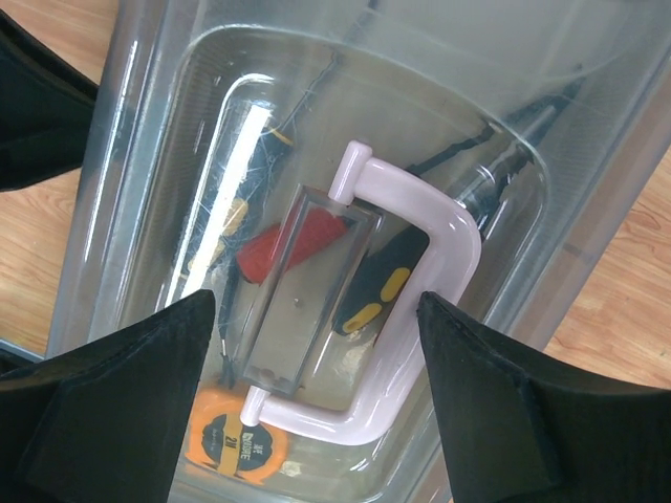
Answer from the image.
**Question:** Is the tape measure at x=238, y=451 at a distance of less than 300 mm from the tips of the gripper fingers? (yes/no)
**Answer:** yes

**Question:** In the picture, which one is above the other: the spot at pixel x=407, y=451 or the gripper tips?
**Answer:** the gripper tips

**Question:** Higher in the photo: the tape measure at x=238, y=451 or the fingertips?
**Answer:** the fingertips

